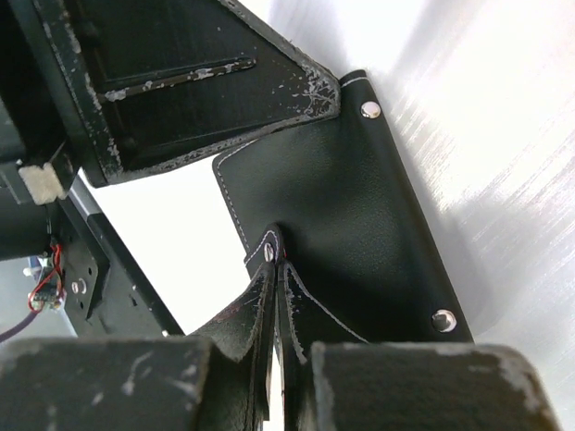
(1) How far is the spot at column 564, row 311 from me, looking through this camera in mm? Tell me briefly.
Solution: About 102 mm.
(2) Estimate the distance between the camera and the spot at column 532, row 343. [mm] Tell me briefly.
Solution: That's 108 mm.
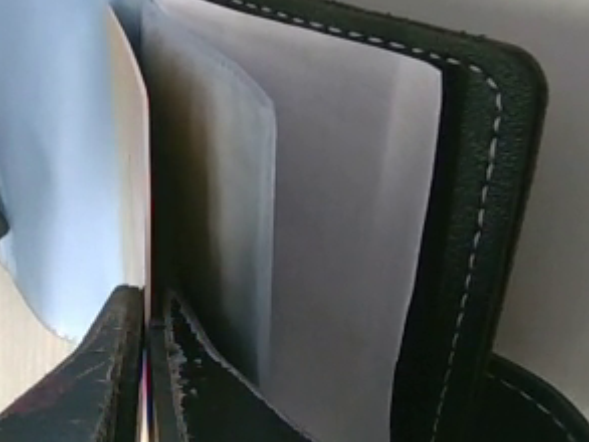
(3) How far is the spot at column 551, row 79 from me, looking through this camera in mm? Tell me briefly.
Solution: About 101 mm.
(4) Estimate the distance between the camera and the spot at column 268, row 53. [mm] Tell me briefly.
Solution: That's 118 mm.
